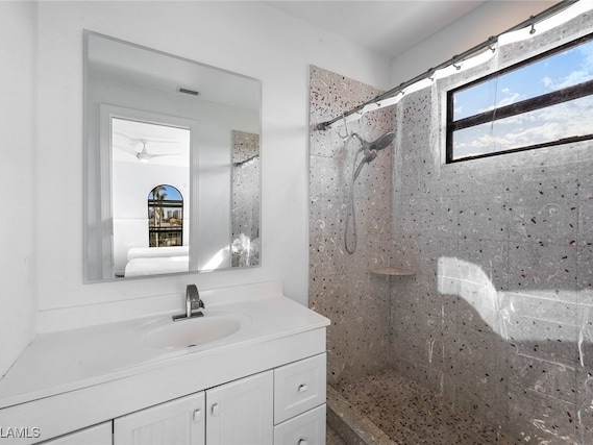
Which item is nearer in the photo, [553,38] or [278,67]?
[553,38]

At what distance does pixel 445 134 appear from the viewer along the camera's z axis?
4.53ft

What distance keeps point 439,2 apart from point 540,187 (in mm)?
1259

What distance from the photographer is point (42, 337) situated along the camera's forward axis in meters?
1.12

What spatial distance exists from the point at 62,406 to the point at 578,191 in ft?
6.59

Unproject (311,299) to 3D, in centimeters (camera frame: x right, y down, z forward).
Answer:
(10, 51, 180)

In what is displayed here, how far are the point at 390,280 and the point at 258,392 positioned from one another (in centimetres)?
106

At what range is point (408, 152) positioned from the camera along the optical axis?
61.9 inches

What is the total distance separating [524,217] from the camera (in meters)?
1.24

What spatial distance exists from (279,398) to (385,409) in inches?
35.0

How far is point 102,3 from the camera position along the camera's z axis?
4.07ft

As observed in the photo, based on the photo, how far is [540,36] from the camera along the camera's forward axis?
3.79ft

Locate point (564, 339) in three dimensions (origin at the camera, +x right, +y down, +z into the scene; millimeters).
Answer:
(1208, 526, 1209)

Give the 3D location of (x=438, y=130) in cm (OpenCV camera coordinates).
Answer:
(75, -48, 142)

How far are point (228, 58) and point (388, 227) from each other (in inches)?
53.5

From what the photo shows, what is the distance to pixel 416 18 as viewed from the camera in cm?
175

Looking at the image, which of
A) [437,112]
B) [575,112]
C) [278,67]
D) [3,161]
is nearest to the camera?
[3,161]

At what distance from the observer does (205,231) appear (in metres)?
1.48

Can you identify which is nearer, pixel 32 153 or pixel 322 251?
pixel 32 153

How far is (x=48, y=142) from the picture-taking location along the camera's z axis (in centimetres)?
115

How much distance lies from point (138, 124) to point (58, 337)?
3.18ft

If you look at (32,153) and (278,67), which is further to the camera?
(278,67)

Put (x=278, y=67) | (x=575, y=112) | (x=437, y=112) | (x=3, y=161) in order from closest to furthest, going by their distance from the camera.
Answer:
(x=3, y=161)
(x=575, y=112)
(x=437, y=112)
(x=278, y=67)
